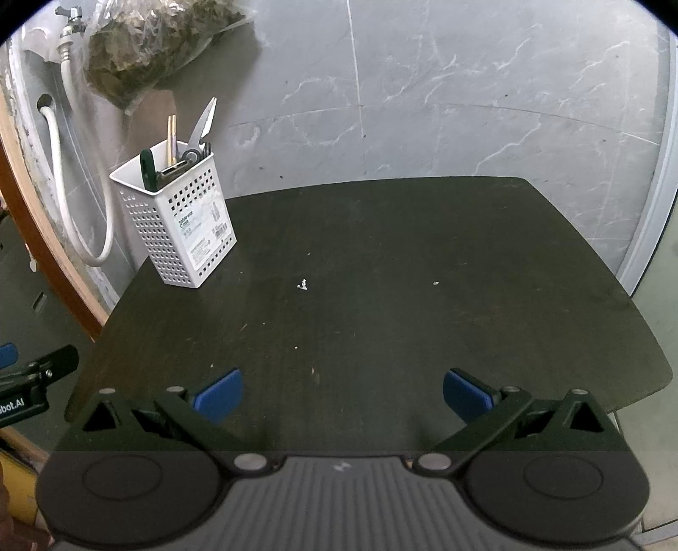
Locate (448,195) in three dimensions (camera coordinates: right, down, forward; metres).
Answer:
(0.174, -0.159, 0.483)

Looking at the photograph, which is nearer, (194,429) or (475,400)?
(194,429)

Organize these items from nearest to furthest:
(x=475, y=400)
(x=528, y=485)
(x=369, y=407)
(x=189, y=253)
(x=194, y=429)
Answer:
1. (x=528, y=485)
2. (x=194, y=429)
3. (x=475, y=400)
4. (x=369, y=407)
5. (x=189, y=253)

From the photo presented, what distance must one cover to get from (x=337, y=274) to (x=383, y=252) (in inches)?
2.64

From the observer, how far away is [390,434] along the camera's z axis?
222mm

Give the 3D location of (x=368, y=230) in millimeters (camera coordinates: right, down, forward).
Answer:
(35, -83, 424)

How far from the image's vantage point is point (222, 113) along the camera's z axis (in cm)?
45.8

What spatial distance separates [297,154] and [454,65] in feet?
1.053

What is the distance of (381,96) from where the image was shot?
44.6 cm

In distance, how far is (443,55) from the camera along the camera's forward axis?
38.7 centimetres

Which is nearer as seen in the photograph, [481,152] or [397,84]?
[397,84]

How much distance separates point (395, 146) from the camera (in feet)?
1.666

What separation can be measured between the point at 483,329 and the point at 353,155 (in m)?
0.385

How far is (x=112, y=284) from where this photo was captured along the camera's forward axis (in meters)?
0.619

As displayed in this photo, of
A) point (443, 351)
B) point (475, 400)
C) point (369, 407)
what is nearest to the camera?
point (475, 400)

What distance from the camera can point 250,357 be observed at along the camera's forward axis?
288mm

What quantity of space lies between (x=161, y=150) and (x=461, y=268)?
42.0 centimetres

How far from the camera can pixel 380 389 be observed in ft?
0.827

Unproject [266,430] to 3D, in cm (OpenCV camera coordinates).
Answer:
(-6.2, 11.4, 23.3)

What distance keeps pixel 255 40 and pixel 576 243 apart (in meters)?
0.589

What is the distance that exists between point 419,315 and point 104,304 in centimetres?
71.4

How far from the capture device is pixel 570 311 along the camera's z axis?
0.917 feet

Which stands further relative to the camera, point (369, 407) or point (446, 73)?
point (446, 73)
